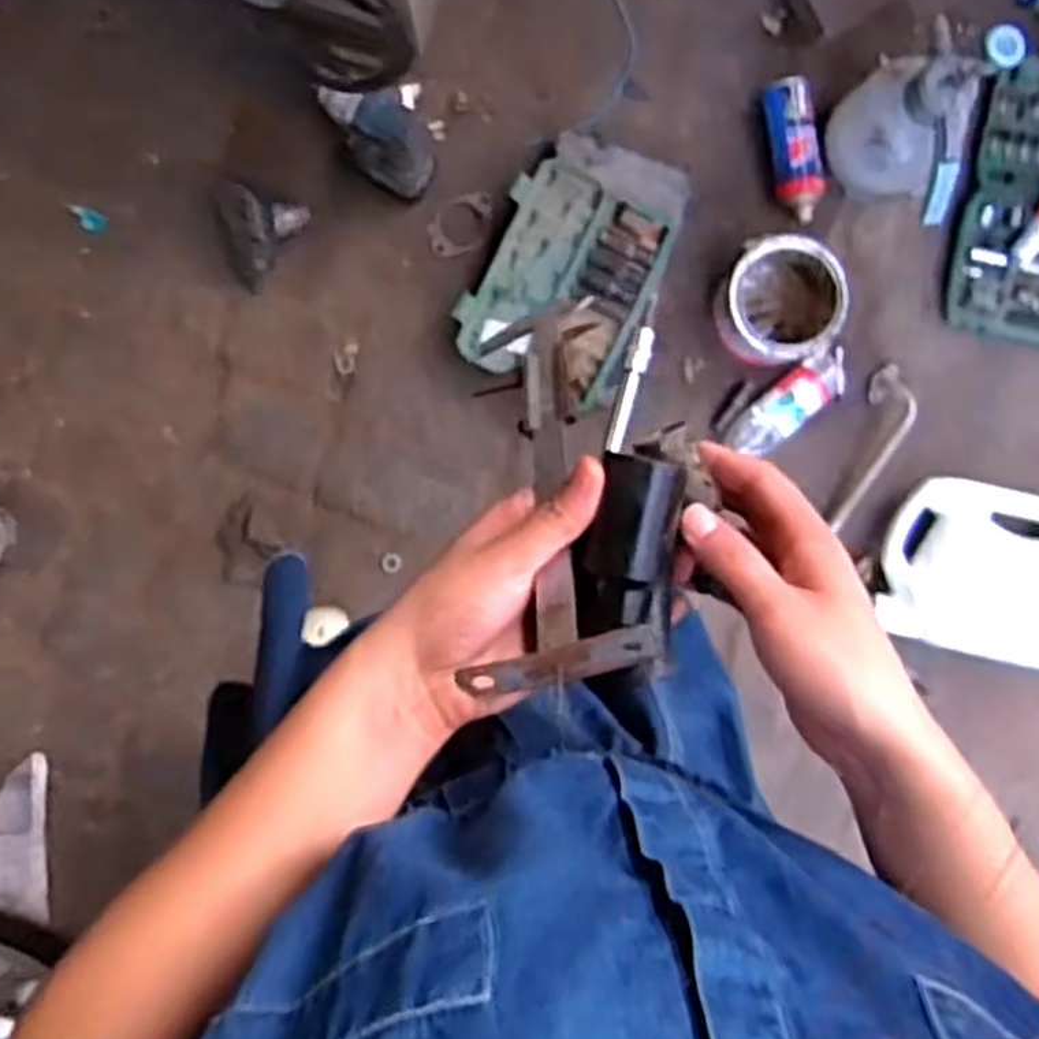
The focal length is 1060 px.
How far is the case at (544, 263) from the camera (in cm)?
139.5
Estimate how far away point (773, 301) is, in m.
1.339
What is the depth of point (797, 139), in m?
1.415
